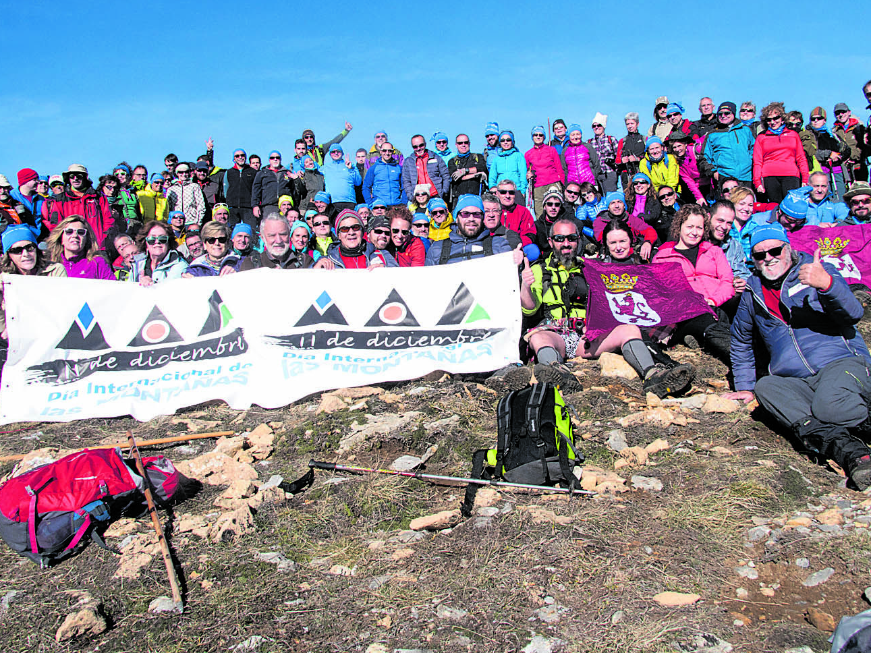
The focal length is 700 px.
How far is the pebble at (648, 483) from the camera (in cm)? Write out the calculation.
Edges: (629, 481), (663, 485)
Physical size ≈ 23.4 cm
Apparent size = √((663 - 629)² + (485 - 481)²) = 34 px
Distance from the camera = focal length · physical size / apparent size = 700 · 23.4 / 34 = 481.8 cm
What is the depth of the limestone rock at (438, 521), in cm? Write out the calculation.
Edges: (409, 526), (461, 516)
Physical size ≈ 34.0 cm
Apparent size = √((461 - 409)² + (526 - 516)²) = 53 px
Distance from the camera = focal length · physical size / apparent size = 700 · 34.0 / 53 = 449.1 cm
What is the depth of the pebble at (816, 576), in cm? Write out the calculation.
Edges: (802, 584), (834, 570)
Physical size ≈ 18.1 cm
Apparent size = √((834 - 802)² + (584 - 570)²) = 35 px
Distance from the camera = focal length · physical size / apparent size = 700 · 18.1 / 35 = 362.0 cm
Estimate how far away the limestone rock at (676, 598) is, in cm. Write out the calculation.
Edges: (653, 597), (697, 601)
Physical size ≈ 22.1 cm
Apparent size = √((697 - 653)² + (601 - 597)²) = 44 px
Distance from the camera = focal length · physical size / apparent size = 700 · 22.1 / 44 = 351.6 cm
